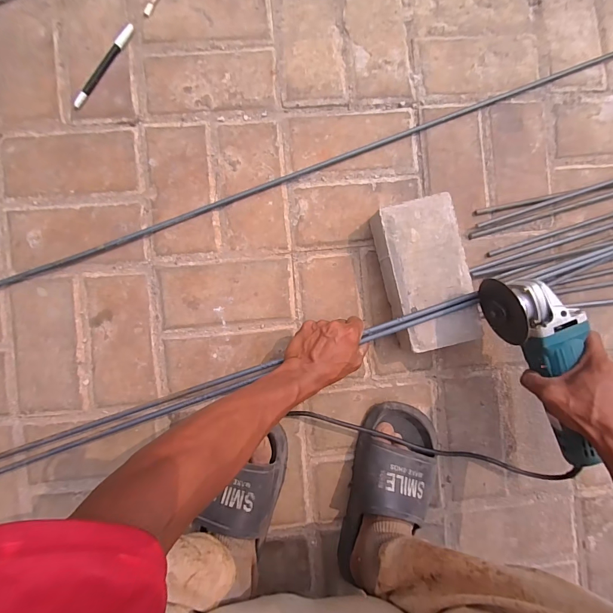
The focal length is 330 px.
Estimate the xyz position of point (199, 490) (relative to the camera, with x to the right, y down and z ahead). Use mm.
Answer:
(-77, 134, 242)

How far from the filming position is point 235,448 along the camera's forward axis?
0.283 meters

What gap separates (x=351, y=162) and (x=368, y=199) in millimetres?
63

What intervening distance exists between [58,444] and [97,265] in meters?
0.258

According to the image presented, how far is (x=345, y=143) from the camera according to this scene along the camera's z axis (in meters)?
0.515

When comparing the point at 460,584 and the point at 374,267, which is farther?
the point at 374,267

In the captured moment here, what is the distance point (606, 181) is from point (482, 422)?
434 millimetres

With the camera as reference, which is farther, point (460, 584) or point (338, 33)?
point (338, 33)

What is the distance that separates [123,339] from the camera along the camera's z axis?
49.9 centimetres

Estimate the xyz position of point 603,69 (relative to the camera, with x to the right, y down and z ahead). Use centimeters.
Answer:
(48.0, -38.4, 53.9)

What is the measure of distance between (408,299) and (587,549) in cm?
50.8

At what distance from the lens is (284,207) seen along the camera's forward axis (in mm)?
509

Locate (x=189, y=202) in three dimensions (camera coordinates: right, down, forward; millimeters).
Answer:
(-174, -155, 497)

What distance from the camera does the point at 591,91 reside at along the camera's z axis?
53.6 centimetres

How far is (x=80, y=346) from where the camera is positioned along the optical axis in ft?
1.619

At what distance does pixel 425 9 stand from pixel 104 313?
68.8 centimetres

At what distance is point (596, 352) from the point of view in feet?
1.240

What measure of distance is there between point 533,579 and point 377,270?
377 millimetres

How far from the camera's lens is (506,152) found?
0.526 meters

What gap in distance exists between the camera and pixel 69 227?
1.611ft
